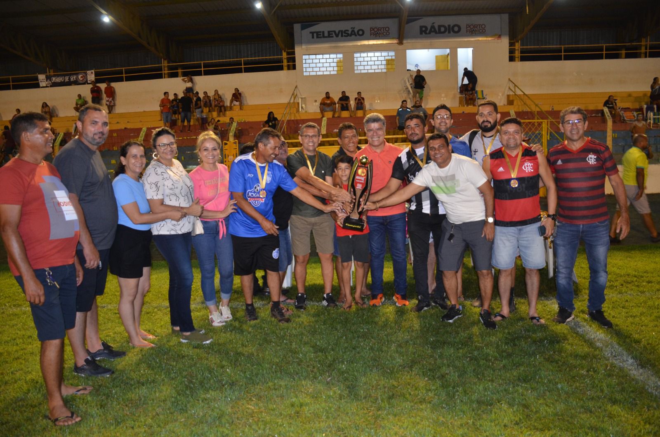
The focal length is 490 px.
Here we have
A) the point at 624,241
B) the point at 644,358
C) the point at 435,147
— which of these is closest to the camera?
the point at 644,358

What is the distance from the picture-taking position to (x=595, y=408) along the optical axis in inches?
127

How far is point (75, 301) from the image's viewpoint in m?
3.54

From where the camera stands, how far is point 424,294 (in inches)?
218

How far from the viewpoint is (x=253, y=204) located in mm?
5152

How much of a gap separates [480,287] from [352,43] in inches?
800

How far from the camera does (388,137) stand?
58.9 ft

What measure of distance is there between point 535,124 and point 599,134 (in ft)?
11.2

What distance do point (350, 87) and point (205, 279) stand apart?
19705 millimetres

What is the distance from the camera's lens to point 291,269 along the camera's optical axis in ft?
21.8

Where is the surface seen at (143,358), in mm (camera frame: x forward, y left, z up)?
(4379, 1680, -1259)

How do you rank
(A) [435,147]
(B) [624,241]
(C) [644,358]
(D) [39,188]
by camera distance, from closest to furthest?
(D) [39,188] < (C) [644,358] < (A) [435,147] < (B) [624,241]

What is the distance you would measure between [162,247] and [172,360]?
105 centimetres

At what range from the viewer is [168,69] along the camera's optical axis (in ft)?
85.9

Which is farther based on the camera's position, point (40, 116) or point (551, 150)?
point (551, 150)

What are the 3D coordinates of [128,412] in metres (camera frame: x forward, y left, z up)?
(3.41, 1.42, -1.36)

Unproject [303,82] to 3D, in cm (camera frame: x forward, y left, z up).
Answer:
(2381, 130, 664)

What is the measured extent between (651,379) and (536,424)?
49.3 inches

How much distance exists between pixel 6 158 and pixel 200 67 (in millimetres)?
11764

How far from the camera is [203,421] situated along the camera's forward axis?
3.24 metres

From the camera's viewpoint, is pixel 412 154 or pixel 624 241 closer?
pixel 412 154

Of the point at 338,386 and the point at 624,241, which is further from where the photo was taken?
the point at 624,241

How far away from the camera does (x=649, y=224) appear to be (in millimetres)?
8391
